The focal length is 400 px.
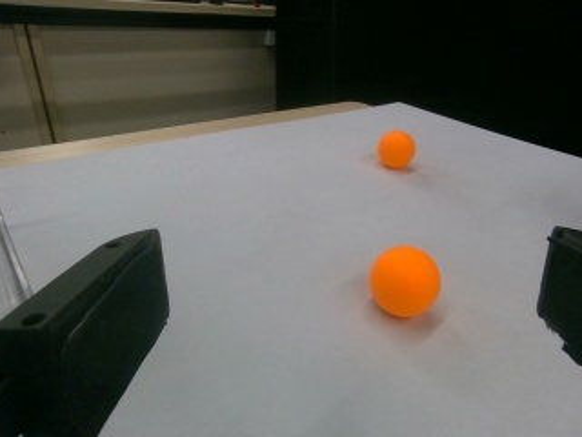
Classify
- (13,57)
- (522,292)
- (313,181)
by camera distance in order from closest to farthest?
(522,292) → (313,181) → (13,57)

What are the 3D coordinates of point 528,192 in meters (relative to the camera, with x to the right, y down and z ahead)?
(0.248, -0.028, 0.396)

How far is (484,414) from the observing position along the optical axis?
175 mm

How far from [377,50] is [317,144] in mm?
832

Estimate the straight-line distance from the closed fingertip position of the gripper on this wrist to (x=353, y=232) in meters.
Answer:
0.20

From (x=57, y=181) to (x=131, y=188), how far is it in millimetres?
62

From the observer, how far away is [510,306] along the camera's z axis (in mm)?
241

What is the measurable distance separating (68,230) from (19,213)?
45 mm

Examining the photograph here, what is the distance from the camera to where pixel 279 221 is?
31.2 cm

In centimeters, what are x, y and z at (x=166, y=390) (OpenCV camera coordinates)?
(-5.5, 7.6, 17.8)

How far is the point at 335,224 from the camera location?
12.30 inches

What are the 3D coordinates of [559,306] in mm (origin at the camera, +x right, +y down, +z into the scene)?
(54, 18, 77)

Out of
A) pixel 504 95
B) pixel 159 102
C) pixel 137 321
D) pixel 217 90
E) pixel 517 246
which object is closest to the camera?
pixel 137 321

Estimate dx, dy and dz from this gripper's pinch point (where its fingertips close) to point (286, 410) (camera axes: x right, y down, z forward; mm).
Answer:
(-18, 77, 60)

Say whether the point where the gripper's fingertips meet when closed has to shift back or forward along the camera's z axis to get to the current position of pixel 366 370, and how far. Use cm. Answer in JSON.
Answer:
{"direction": "forward", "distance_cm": 8.1}

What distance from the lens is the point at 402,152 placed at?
0.40 m

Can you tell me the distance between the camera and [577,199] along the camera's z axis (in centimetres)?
39.1

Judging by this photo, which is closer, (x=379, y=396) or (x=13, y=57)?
(x=379, y=396)

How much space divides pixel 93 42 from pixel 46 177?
1.22 m

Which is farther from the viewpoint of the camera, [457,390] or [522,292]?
[522,292]

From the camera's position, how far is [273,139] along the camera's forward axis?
1.547ft

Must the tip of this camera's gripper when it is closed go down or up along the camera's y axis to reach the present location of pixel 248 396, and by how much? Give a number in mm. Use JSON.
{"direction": "down", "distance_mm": 72}

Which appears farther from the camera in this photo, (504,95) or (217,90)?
(217,90)

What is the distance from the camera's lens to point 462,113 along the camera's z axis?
0.95 metres

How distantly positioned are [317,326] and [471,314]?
0.318 feet

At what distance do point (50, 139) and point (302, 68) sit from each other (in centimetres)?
90.2

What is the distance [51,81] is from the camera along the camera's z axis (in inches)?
51.47
